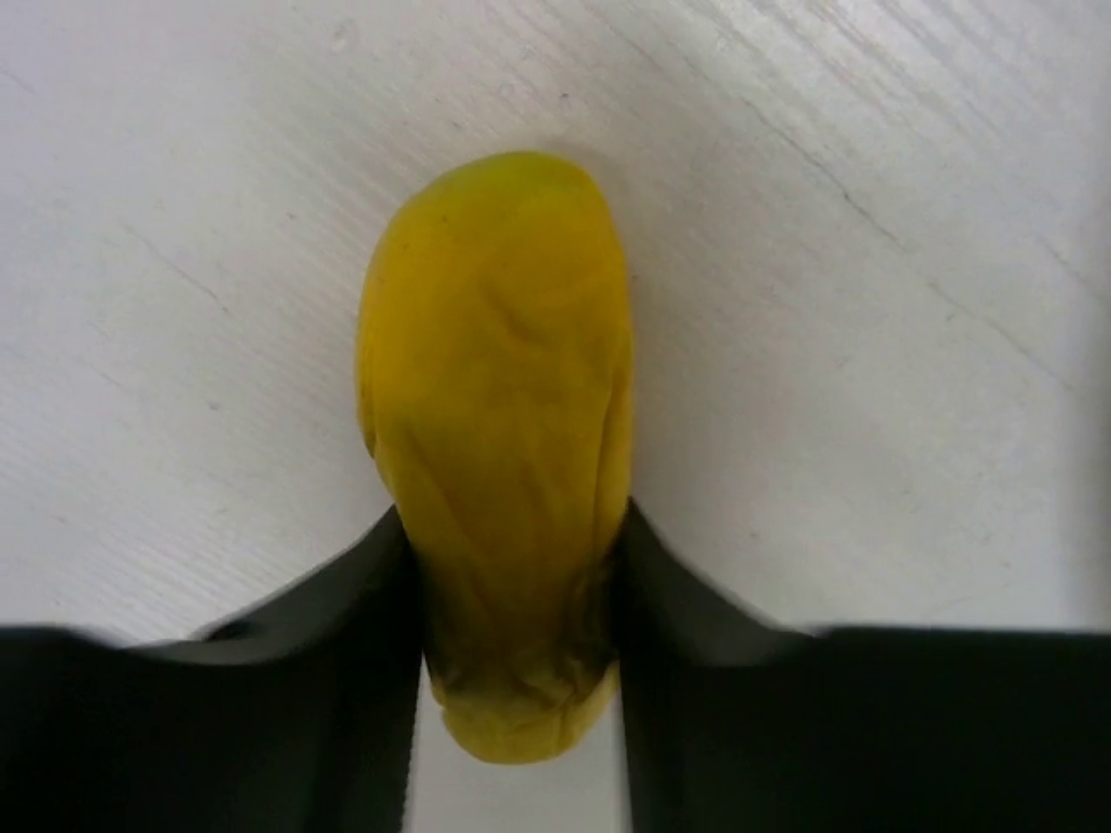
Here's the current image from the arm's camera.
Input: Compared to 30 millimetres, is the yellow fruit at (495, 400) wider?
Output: yes
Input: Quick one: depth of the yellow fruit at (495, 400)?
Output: 9.9 centimetres
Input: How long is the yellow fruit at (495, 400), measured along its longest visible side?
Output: 10.4 centimetres
